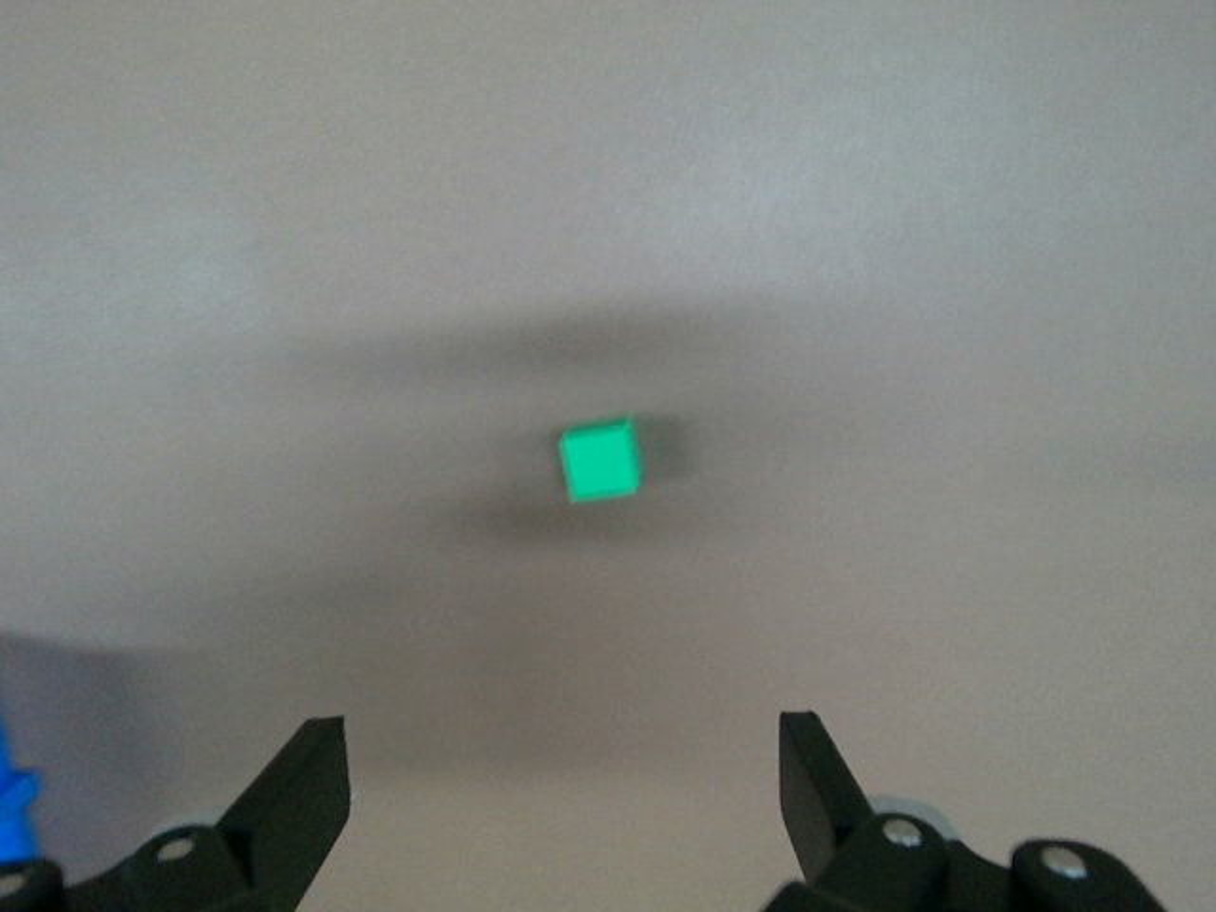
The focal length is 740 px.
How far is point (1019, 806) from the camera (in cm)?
44.3
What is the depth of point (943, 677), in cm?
42.7
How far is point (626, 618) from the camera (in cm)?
44.0
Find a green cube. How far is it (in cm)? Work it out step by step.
Location: (601, 460)
Edge pixels: (564, 466), (639, 454)
Apparent size = sqrt((639 - 564)**2 + (466 - 454)**2) = 76 px
Real size ~ 4.0 cm
Depth = focal length * real size / apparent size = 740 * 4.0 / 76 = 38.9 cm
